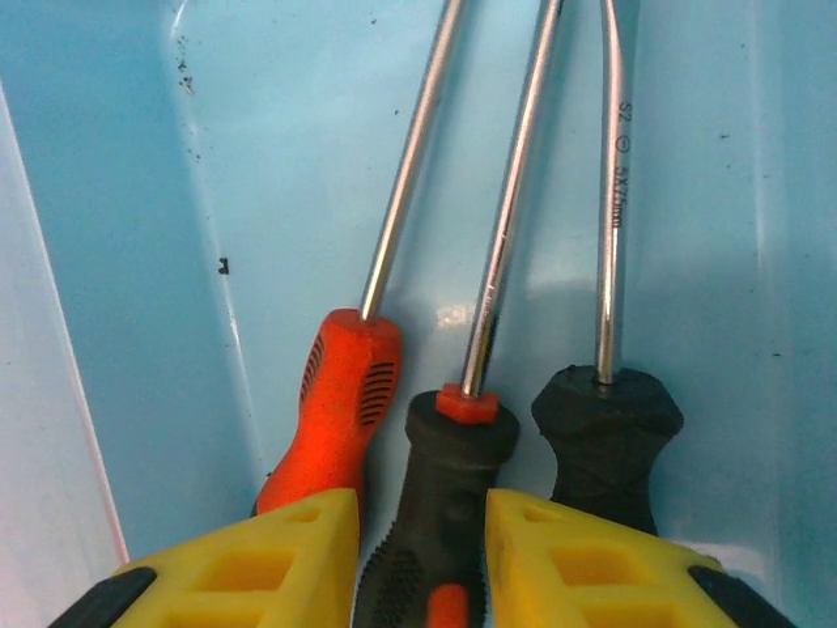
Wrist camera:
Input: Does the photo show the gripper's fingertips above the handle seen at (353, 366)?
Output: No
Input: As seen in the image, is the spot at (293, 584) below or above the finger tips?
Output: Below
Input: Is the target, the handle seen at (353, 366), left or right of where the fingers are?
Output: left
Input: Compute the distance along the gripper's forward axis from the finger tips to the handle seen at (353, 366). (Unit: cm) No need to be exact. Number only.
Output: 3
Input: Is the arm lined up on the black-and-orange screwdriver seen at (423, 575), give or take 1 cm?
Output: No
